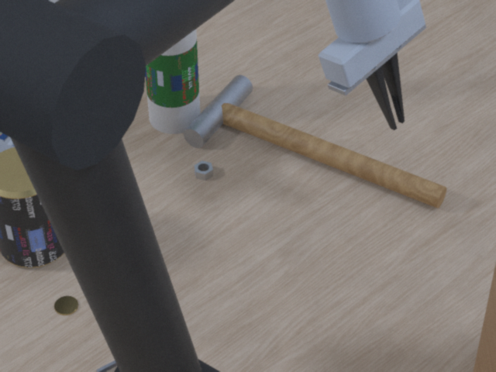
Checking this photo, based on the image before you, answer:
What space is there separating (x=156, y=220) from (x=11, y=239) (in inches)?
6.36

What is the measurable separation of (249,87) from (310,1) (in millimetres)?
210

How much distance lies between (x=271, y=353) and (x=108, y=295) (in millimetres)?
403

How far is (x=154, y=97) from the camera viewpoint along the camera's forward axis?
4.441 feet

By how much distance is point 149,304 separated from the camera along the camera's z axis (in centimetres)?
80.6

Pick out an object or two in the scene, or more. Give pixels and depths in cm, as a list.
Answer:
- coin (66, 305): 120.2 cm
- nut (203, 173): 132.3 cm

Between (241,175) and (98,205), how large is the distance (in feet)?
2.09

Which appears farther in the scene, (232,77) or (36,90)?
(232,77)

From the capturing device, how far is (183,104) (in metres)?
1.36

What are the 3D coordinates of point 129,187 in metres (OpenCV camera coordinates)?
(-0.071, 0.001, 0.722)

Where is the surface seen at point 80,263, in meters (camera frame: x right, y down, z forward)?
(-0.105, 0.049, 0.757)

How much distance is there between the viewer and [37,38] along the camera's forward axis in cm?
61.2

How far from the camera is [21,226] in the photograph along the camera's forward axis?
3.909 feet

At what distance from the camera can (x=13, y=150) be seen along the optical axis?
1205 millimetres

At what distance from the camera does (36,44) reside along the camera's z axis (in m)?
0.61

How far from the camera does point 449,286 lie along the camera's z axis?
1218mm

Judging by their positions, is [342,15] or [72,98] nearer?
[72,98]

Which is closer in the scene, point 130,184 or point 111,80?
point 111,80
